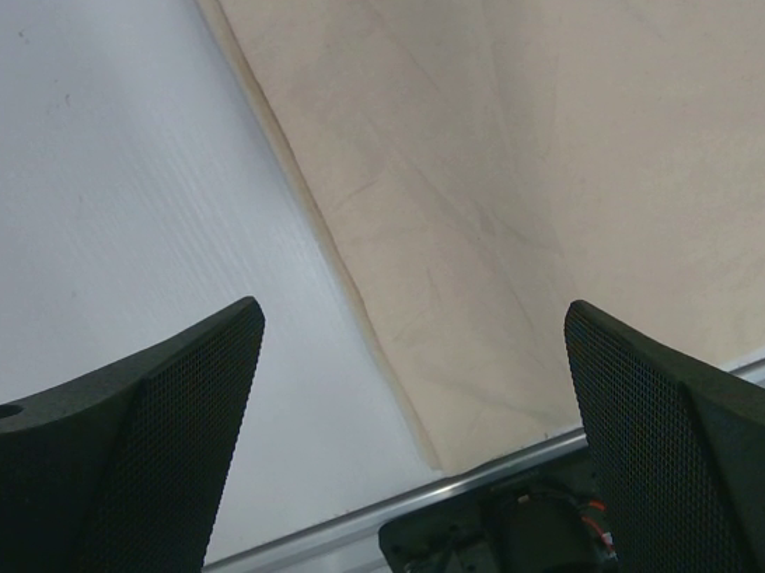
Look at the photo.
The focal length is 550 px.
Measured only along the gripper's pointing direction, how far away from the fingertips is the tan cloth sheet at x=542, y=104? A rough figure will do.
about 15 centimeters

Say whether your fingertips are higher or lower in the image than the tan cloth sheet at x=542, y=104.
lower

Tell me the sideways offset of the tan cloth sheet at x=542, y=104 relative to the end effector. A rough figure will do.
6 centimeters right

